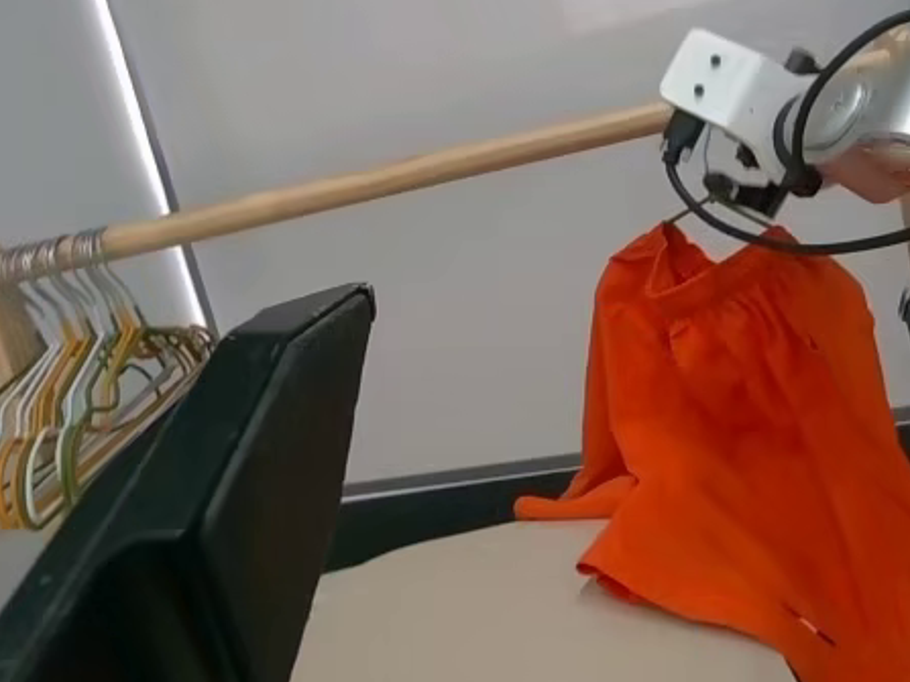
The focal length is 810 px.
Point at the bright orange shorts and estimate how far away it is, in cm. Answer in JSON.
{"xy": [758, 465], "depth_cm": 60.4}
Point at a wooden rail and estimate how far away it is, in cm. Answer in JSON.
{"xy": [420, 169], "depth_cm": 65.0}
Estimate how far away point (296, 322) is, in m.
0.083
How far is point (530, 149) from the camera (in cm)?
64.4
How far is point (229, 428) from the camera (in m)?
0.068
